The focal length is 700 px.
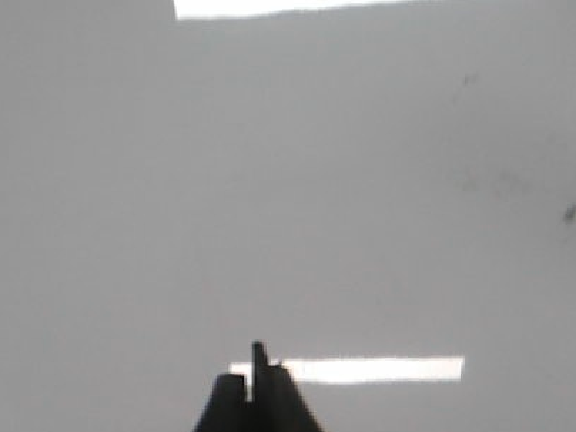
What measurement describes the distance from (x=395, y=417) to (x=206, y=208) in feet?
0.471

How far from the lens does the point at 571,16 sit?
0.400 metres

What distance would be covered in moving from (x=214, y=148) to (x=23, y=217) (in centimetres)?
11.0

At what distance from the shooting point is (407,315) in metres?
0.361

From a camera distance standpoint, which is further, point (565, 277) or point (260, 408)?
point (565, 277)

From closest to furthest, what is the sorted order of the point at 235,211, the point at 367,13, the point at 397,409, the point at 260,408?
the point at 260,408, the point at 397,409, the point at 235,211, the point at 367,13

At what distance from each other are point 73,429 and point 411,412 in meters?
0.168

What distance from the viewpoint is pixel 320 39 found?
1.305ft

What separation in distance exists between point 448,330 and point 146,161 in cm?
18.2

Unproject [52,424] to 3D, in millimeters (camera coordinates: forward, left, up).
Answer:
(346, 119, -105)

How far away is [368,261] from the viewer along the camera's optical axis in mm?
368

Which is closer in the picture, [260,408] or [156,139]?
[260,408]

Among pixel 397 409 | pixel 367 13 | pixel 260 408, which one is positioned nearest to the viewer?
pixel 260 408

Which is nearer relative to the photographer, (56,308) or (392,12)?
(56,308)

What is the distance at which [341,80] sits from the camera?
39.3cm

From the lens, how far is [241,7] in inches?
15.82

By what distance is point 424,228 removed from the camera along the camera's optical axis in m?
0.373

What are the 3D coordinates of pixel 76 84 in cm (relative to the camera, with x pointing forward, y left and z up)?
(39.1, 11.9, 7.4)

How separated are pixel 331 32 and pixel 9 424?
0.270 meters

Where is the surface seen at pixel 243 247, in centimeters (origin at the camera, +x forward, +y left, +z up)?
(37.0, 2.4, -1.7)

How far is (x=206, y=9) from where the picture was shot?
0.402 meters

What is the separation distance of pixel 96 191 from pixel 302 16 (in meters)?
0.152

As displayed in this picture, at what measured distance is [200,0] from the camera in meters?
0.403
